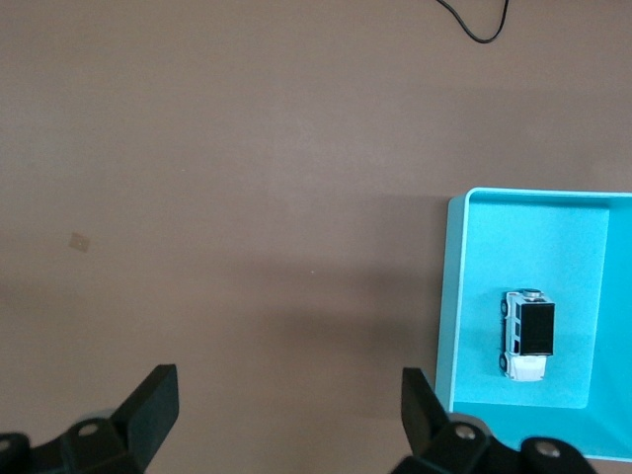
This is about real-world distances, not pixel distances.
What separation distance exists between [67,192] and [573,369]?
789 millimetres

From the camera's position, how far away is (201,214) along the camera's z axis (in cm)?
55.6

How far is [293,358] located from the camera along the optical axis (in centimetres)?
56.9

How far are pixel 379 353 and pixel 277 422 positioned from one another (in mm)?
189

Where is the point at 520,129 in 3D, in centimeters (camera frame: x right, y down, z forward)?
(27.9, -15.0, 52.4)

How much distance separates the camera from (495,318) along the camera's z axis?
55.0 cm

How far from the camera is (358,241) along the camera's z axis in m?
0.549

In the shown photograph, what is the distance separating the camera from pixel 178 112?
0.544 meters

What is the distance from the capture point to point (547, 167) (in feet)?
1.728

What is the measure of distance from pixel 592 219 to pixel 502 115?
0.638 ft

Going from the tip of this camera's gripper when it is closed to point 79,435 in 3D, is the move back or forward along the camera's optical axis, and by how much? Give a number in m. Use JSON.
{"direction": "back", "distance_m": 0.061}

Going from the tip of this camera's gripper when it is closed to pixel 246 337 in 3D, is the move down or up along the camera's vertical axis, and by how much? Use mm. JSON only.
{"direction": "down", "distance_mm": 88}

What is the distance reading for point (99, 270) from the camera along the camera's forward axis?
57.1 cm

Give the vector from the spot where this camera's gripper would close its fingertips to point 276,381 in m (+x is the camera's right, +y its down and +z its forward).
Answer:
(-0.052, 0.156, 0.410)

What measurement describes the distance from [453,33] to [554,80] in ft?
0.498

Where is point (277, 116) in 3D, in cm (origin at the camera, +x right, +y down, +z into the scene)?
(-5.7, -17.3, 53.8)

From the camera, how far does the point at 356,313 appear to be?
559mm

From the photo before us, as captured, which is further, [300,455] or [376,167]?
[300,455]

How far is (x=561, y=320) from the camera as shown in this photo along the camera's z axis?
0.547 metres

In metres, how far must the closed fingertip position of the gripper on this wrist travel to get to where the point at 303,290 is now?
0.396

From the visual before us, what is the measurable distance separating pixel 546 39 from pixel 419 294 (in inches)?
15.27

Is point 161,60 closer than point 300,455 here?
Yes

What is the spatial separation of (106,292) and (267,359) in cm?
26.4

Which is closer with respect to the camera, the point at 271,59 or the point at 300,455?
the point at 271,59

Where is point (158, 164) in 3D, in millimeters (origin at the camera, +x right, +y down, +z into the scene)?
(-232, -108, 552)
